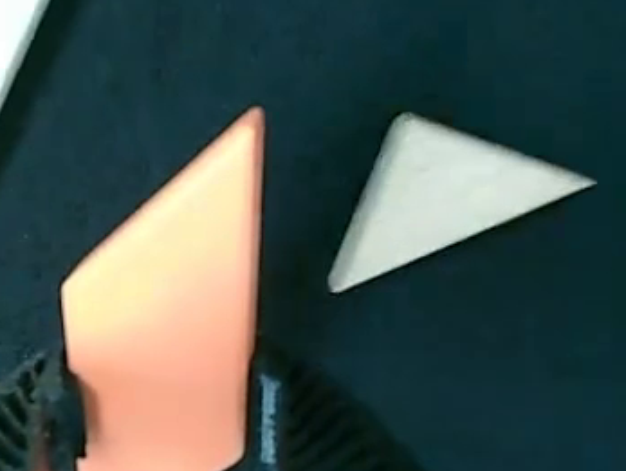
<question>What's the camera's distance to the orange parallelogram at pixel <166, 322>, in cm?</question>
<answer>11.9 cm</answer>
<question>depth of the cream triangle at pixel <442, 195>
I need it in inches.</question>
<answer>6.1 in</answer>
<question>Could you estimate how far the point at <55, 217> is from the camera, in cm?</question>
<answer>15.4 cm</answer>
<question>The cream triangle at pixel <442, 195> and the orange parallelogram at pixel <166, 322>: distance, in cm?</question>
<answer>6.1 cm</answer>
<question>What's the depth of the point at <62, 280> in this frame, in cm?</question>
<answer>15.8 cm</answer>
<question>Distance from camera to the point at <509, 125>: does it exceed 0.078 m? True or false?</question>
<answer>True</answer>
